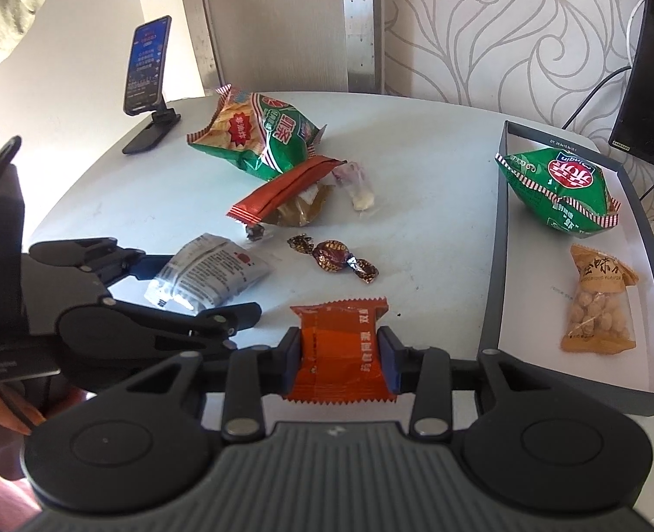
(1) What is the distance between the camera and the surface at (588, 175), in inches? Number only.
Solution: 7.0
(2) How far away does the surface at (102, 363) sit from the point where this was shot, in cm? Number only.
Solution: 10.3
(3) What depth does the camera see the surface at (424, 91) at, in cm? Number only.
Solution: 53.4
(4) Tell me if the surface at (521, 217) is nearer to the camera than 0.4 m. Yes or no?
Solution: Yes.
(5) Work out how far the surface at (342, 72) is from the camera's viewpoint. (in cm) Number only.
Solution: 50.8
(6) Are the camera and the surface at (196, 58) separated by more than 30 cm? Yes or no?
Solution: Yes.
